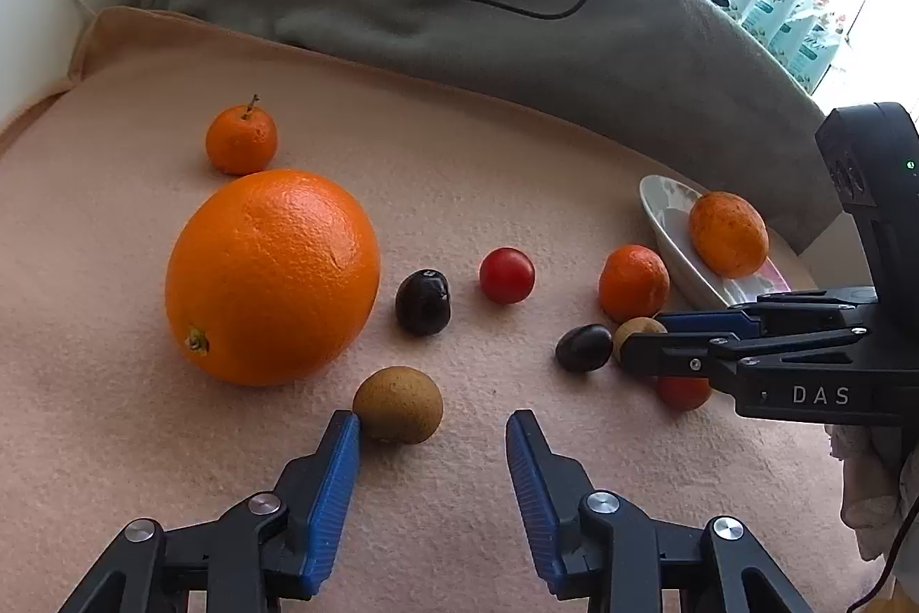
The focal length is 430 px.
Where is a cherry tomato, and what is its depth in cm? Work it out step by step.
Pixel: (506, 274)
Opposite edges: (507, 247), (507, 305)
Span in pixels = 305 - 247 = 58 px
Physical span ~ 2.5 cm
Distance = focal length * physical span / span in pixels = 430 * 2.5 / 58 = 18.5 cm
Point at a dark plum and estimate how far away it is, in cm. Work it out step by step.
Pixel: (423, 302)
Opposite edges: (422, 269), (422, 337)
Span in pixels = 337 - 269 = 68 px
Physical span ~ 2.6 cm
Distance = focal length * physical span / span in pixels = 430 * 2.6 / 68 = 16.4 cm
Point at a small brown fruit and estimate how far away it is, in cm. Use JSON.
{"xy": [399, 404], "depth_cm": 12.2}
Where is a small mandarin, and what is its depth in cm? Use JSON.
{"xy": [241, 139], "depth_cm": 17.9}
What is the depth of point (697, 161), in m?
0.37
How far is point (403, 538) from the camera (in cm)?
11.4
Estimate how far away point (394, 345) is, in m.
0.16
